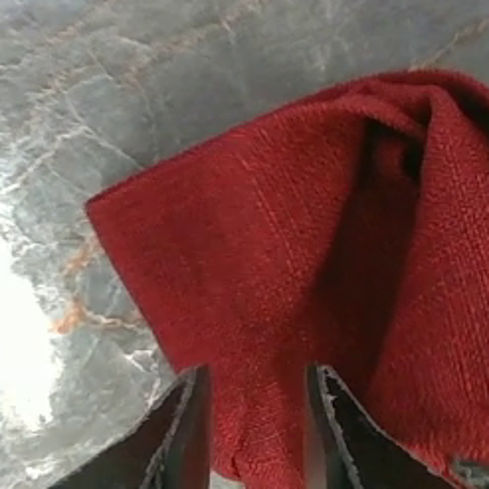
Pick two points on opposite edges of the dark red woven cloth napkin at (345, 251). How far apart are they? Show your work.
Real span: about 7.1 cm
Endpoints: (275, 111), (449, 456)
Span in pixels = sqrt((449 - 275)^2 + (456 - 111)^2) = 386 px
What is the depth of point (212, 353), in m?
0.169
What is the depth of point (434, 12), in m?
0.178
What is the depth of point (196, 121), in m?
0.177
